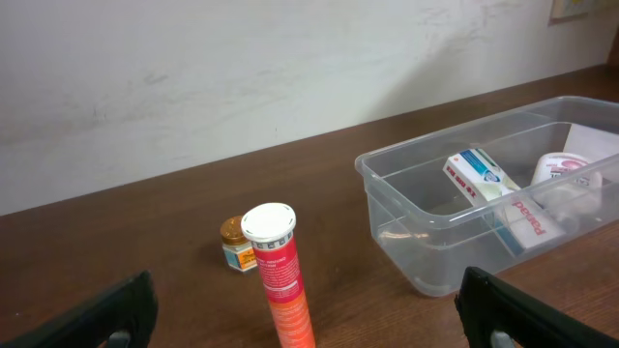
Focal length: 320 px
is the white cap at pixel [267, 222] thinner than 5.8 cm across yes
